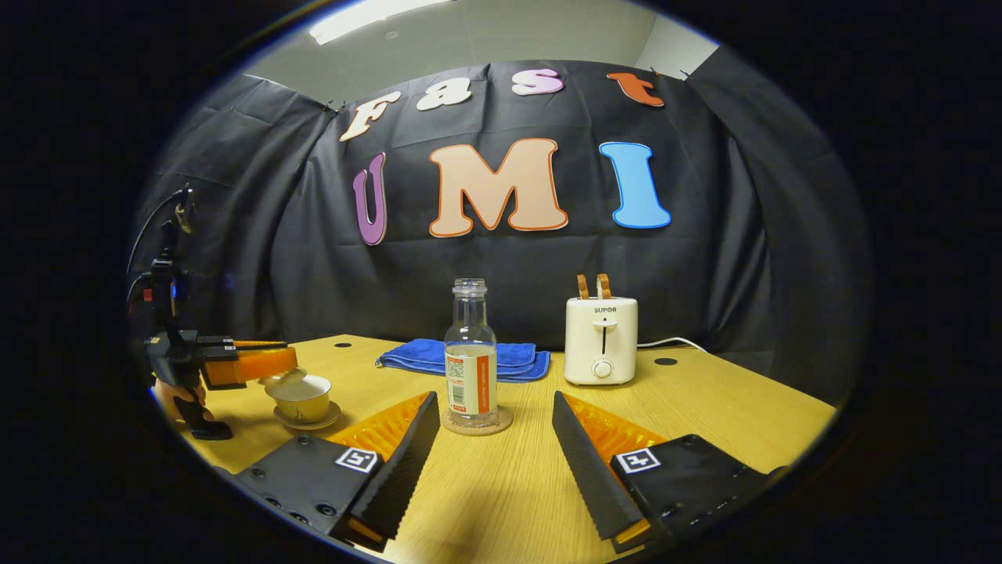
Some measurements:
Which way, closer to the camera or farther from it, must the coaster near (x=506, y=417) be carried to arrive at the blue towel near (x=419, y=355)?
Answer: farther
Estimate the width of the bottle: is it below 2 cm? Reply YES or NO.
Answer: NO
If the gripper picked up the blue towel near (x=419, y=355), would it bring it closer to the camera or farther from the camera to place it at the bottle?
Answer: closer
